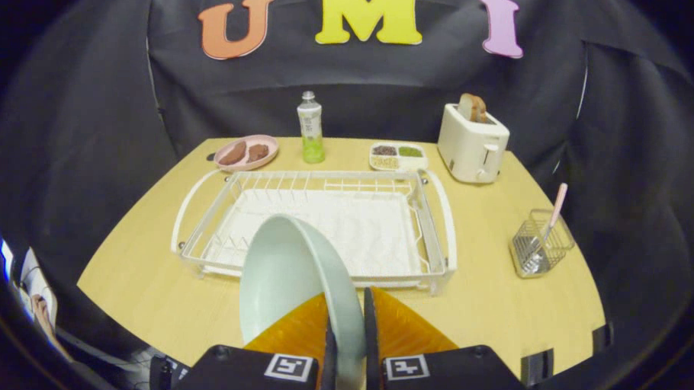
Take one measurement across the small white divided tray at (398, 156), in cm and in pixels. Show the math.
Physical size ≈ 17.1 cm
Edge pixels: (369, 156), (425, 156)
Apparent size = 425 − 369 = 56 px
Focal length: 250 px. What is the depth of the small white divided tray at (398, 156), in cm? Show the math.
Distance from the camera = focal length × physical size / apparent size = 250 × 17.1 / 56 = 76.3 cm
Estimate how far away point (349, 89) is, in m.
0.79
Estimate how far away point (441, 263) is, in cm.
31.9
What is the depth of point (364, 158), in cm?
73.4
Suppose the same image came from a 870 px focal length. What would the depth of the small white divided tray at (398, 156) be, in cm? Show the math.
Distance from the camera = focal length × physical size / apparent size = 870 × 17.1 / 56 = 265.7 cm
